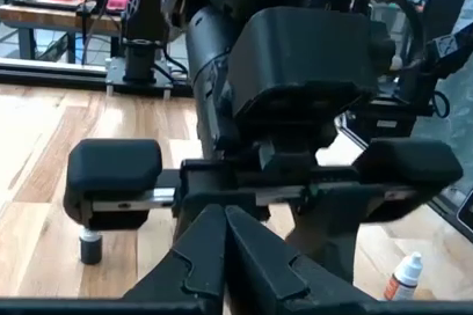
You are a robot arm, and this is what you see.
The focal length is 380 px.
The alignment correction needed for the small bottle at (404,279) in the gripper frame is 15.8cm right and 13.7cm down.
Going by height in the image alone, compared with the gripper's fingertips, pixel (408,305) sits lower.
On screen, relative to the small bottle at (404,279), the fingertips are higher.
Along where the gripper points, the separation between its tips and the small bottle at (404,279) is 15.2cm.
